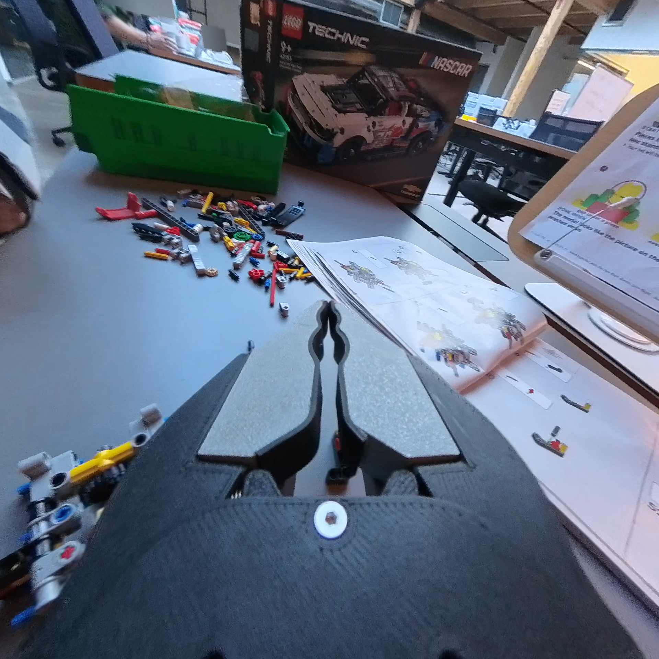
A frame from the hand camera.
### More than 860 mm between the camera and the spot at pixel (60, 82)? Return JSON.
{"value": true}

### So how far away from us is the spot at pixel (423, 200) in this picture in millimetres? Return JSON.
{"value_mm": 684}

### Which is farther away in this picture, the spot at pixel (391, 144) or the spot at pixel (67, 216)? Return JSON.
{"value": "spot at pixel (391, 144)"}

